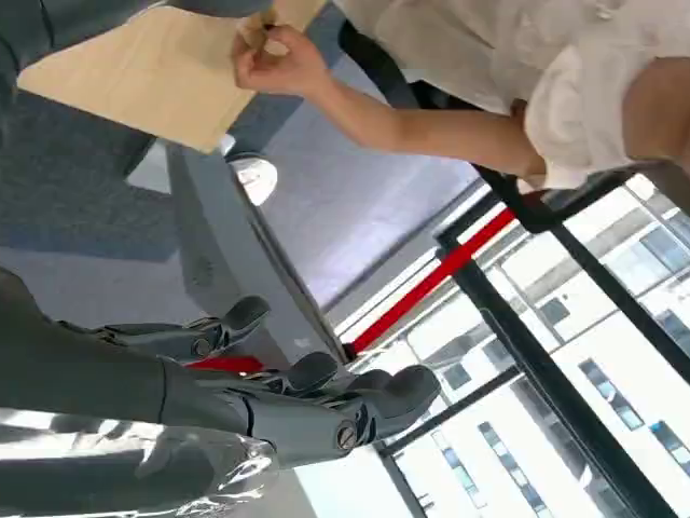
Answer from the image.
distance the spot at pixel column 542, row 378 to the spot at pixel column 470, row 28 (m):
2.90
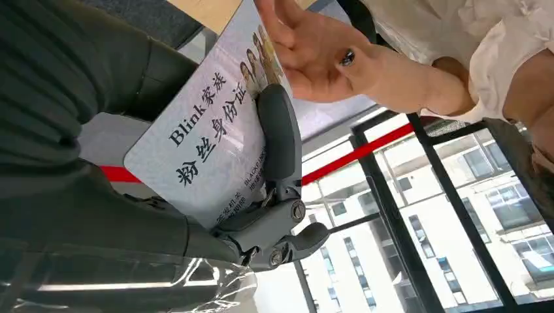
distance the spot at pixel column 364, row 208 to the spot at pixel column 346, row 133 (m):
1.01
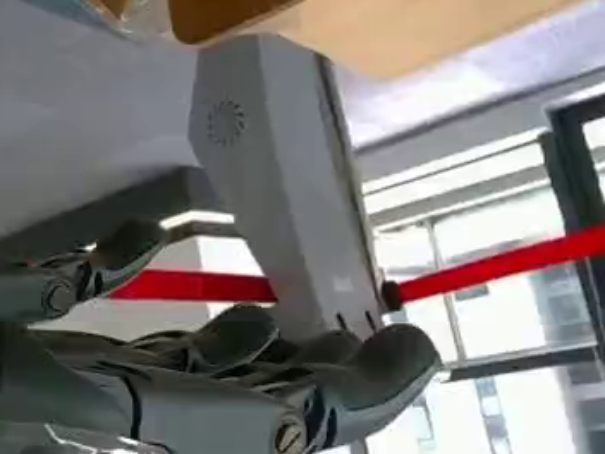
distance the spot at pixel column 571, row 344 to the spot at pixel column 220, row 86 (m):
2.77
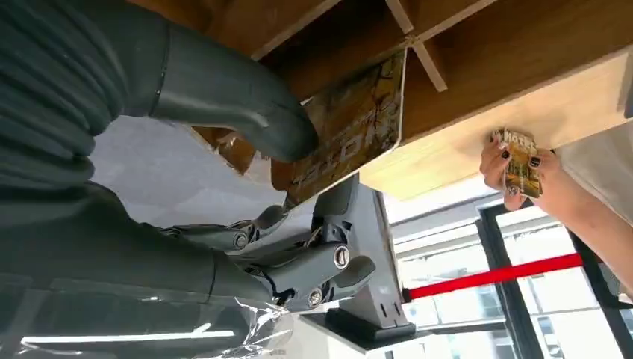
distance the spot at pixel column 596, row 87 to the spot at pixel column 227, row 220 (m):
2.83
